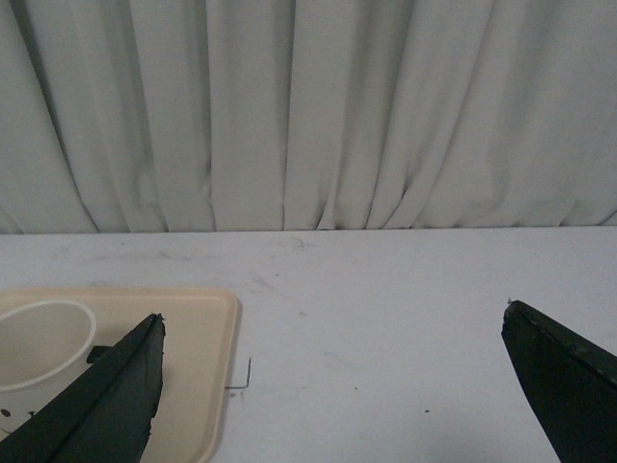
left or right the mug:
Left.
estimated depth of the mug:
37.3 cm.
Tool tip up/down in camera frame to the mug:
Down.
